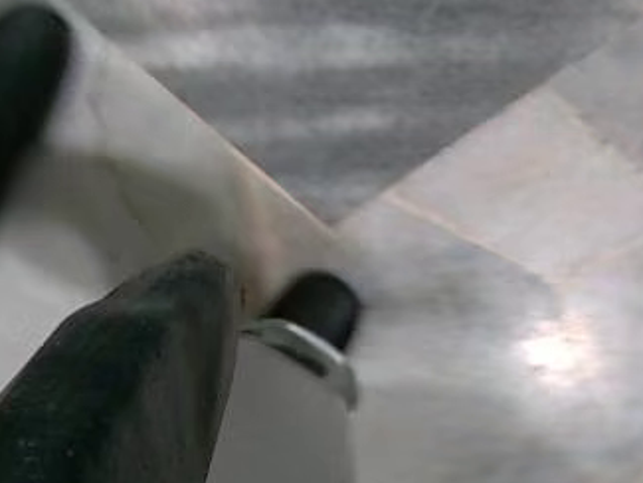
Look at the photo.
Input: How far is point (26, 228) from me, looking through this camera? Measure in cm.
Output: 65.0 cm
Input: Which of these is closer to the viewer: point (190, 12) or point (125, 440)?
Output: point (125, 440)
Input: What's the distance to point (420, 107) from the camera position? Measure in cm.
Output: 61.7 cm
Input: distance camera point (473, 418)
Measure in cm.
Output: 63.5 cm
